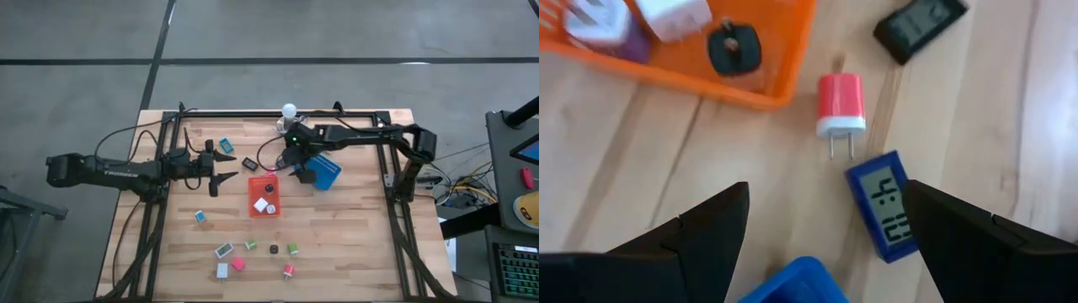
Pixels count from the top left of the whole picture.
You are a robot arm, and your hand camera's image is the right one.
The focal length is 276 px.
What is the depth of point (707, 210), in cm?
7.9
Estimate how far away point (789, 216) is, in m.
0.19
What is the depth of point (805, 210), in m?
0.19
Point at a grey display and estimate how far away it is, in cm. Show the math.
Pixel: (886, 205)
Edges: (873, 172), (902, 240)
Span in the image = √((902 − 873)² + (240 − 172)²) = 74 px
Real span ≈ 4.8 cm
Depth = focal length × real span ÷ span in the image = 276 × 4.8 ÷ 74 = 17.9 cm
